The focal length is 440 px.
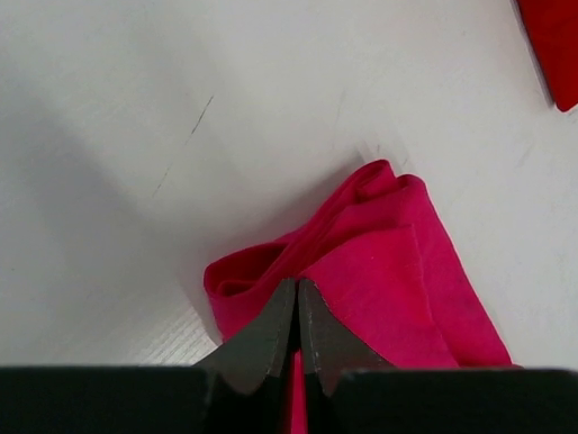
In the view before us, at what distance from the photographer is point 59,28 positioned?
0.488 feet

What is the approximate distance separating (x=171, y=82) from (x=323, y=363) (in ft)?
0.422

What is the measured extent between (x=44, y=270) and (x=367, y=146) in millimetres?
149

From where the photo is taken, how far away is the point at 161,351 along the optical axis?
0.555ft

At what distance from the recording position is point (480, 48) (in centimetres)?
26.1

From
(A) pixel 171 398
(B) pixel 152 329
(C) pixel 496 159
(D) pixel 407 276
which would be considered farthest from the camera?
(C) pixel 496 159

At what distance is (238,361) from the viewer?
79 mm

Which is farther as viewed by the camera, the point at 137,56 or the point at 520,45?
the point at 520,45

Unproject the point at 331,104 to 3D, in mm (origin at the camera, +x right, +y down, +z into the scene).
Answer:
(20, -52, 206)

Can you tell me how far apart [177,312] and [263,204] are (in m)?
0.057

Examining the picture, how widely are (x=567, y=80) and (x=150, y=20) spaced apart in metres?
0.259

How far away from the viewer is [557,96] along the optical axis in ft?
0.956

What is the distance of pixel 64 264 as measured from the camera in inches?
5.95

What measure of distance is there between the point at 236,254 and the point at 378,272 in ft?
0.206

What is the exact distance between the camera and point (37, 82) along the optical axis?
0.146 meters

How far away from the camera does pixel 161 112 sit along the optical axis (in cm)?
16.6

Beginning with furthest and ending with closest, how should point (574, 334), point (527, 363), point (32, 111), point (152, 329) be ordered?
point (574, 334) > point (527, 363) > point (152, 329) > point (32, 111)

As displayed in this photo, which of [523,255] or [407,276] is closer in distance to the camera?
[407,276]

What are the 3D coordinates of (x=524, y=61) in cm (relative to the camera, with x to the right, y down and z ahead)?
(15.3, -10.1, 28.5)

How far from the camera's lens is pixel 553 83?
11.31 inches

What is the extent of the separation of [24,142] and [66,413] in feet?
0.451

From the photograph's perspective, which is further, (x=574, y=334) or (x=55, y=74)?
(x=574, y=334)

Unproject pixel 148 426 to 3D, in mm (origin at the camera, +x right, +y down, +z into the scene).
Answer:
(-10, 15, 31)
